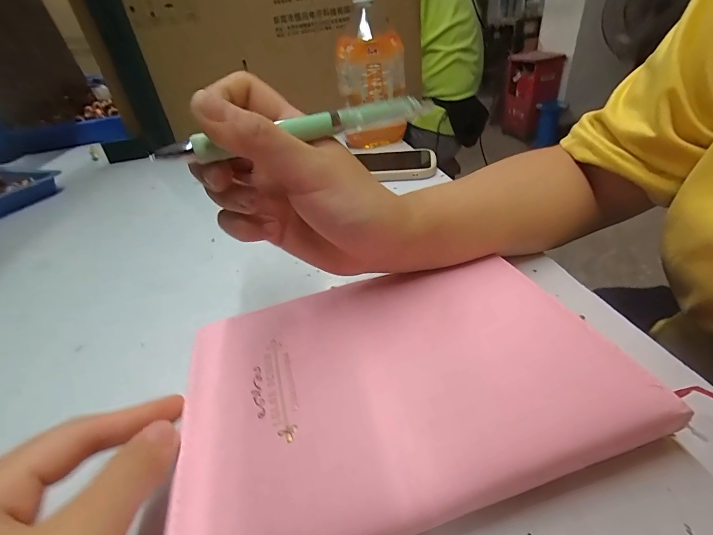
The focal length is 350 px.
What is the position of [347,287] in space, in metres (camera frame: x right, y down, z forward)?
(-0.006, 0.013, 0.230)

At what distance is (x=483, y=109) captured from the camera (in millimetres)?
1111

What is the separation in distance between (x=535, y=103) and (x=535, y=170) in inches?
93.94

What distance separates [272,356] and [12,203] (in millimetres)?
542

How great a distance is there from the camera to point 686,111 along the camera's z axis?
0.215 meters

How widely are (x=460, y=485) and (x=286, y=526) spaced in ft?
0.212

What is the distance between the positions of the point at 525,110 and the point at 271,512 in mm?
2706

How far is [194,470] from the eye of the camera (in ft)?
0.466

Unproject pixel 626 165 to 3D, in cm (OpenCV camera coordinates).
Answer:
(19.4, -7.3, 25.0)

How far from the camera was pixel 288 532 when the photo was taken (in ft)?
0.399

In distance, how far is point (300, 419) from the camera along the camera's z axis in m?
0.157

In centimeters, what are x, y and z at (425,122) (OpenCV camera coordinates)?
(20.6, -43.2, 104.0)

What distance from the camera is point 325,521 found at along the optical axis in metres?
0.125

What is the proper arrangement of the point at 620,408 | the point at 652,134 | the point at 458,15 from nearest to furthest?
the point at 620,408
the point at 652,134
the point at 458,15

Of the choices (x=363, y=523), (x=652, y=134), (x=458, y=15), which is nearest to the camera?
(x=363, y=523)

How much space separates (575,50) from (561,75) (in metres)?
0.145

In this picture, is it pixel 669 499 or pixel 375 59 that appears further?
pixel 375 59

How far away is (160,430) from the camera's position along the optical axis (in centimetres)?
14.8

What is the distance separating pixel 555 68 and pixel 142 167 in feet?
7.531

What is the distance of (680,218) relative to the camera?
213mm

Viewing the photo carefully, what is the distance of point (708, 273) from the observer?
0.192 meters

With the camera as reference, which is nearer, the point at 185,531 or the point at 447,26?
the point at 185,531

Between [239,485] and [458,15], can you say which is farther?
[458,15]
